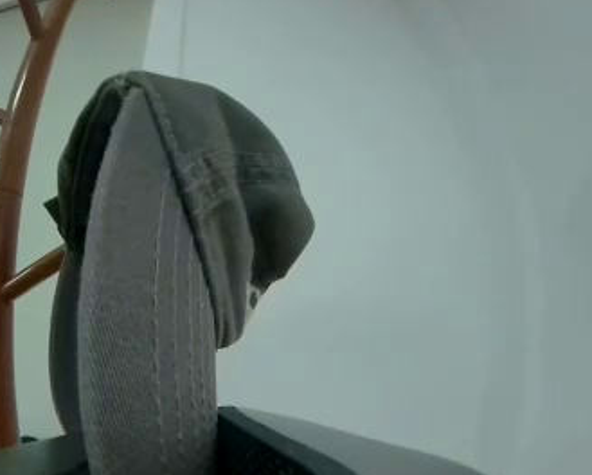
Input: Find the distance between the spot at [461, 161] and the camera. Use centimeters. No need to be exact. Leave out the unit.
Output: 83
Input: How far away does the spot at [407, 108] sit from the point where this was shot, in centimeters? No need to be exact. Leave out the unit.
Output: 80
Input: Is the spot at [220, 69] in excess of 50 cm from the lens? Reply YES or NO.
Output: YES
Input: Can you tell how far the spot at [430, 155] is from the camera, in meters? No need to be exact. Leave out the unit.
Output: 0.79
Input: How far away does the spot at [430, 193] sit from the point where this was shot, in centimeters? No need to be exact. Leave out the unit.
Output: 75
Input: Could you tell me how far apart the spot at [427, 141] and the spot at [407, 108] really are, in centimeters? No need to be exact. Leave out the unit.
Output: 11
